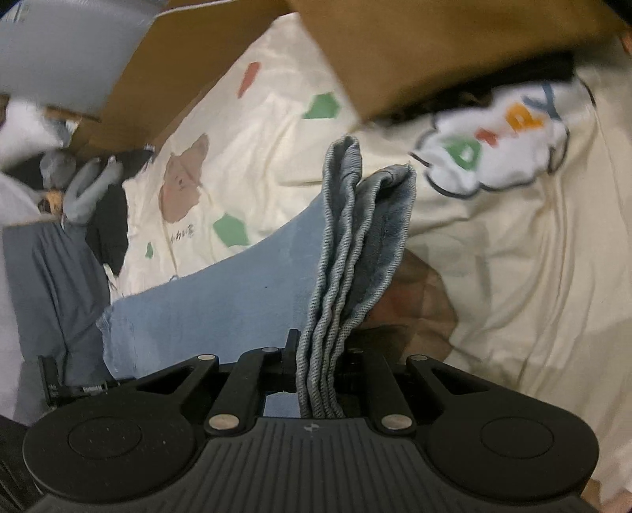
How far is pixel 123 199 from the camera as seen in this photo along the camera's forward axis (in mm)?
703

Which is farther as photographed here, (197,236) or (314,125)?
(197,236)

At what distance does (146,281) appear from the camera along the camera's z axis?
594mm

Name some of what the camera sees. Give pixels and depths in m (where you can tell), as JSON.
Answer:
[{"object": "brown cardboard box", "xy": [434, 47], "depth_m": 0.155}, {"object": "jeans", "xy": [355, 236]}, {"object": "grey cloth", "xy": [51, 284]}, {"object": "leg", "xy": [221, 299], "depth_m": 0.363}, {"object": "grey box", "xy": [59, 51]}]

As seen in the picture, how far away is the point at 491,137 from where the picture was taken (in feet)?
0.583

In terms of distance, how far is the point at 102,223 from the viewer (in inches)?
28.27

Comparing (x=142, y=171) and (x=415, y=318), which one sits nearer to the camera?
(x=415, y=318)

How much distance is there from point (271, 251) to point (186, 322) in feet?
0.737

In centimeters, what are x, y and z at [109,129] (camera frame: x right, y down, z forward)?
(-68.0, -46.1, 69.0)

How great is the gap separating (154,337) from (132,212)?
0.405 metres

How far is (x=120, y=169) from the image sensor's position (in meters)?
0.754

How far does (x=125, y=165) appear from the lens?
0.773m

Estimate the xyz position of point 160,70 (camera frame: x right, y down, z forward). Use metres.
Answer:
(-0.377, -0.480, 0.504)

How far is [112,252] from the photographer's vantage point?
2.403ft

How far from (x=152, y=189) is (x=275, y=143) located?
47.5 centimetres

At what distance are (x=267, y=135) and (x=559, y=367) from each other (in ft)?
1.327

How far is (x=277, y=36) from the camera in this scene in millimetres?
372

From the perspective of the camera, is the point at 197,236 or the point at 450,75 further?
the point at 197,236
